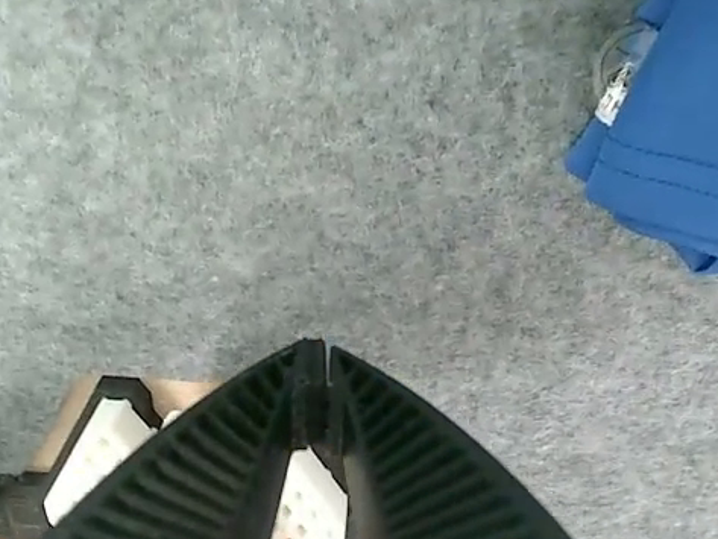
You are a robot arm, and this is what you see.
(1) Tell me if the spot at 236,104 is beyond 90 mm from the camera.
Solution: Yes
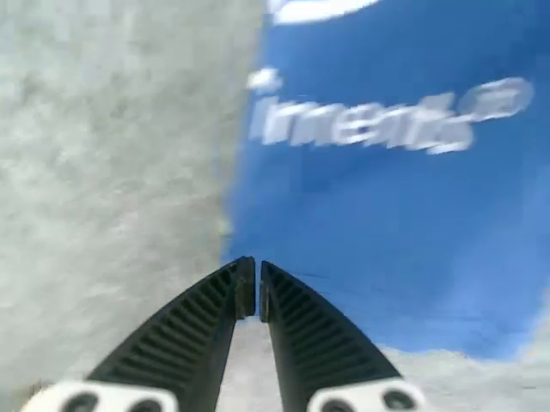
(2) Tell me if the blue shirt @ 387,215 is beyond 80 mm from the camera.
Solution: Yes
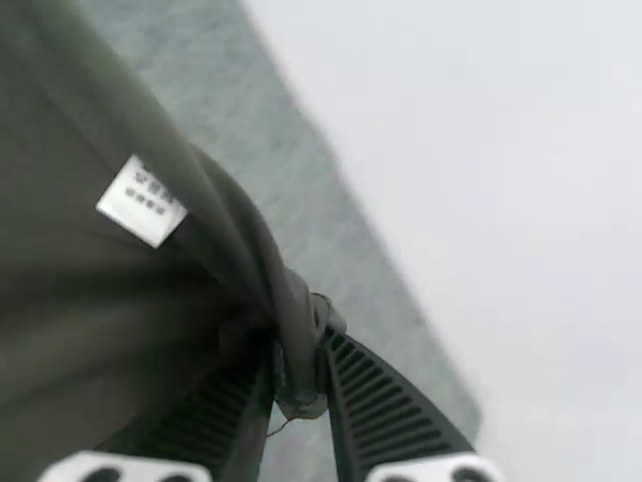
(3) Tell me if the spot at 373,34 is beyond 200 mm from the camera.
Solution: Yes
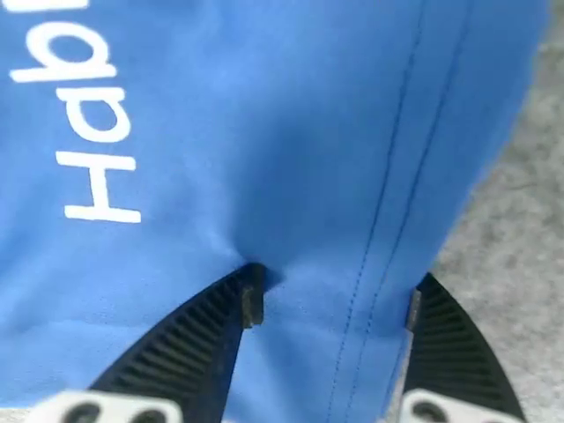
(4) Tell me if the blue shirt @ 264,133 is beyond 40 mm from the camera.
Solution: Yes
